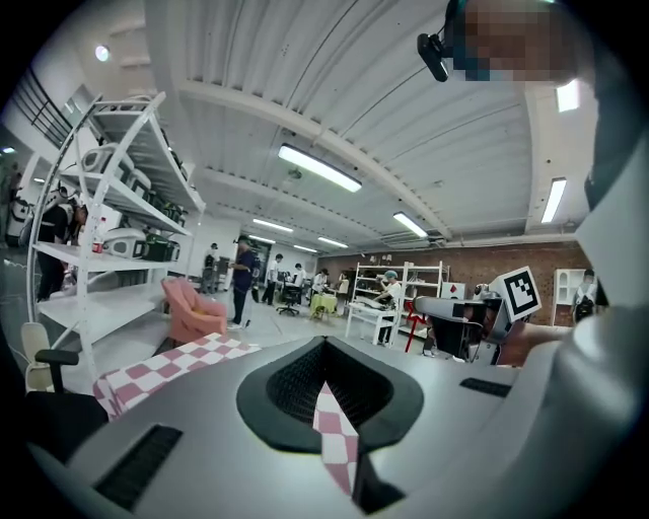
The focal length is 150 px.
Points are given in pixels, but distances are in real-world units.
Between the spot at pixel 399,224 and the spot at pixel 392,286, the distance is 180 cm.
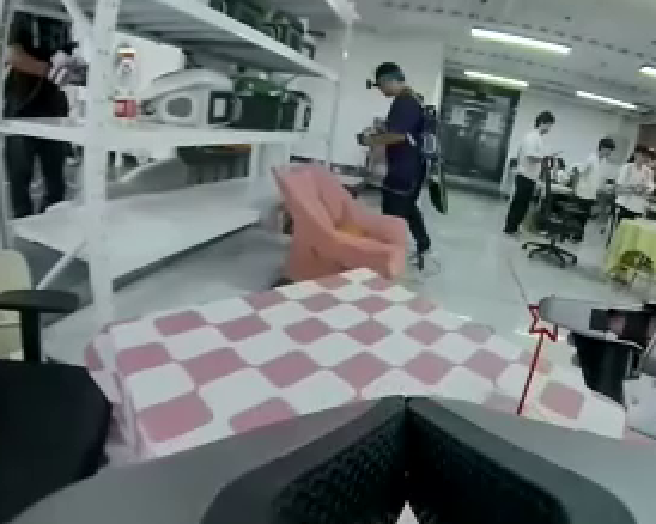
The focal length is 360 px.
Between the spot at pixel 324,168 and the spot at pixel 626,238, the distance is 287 cm.
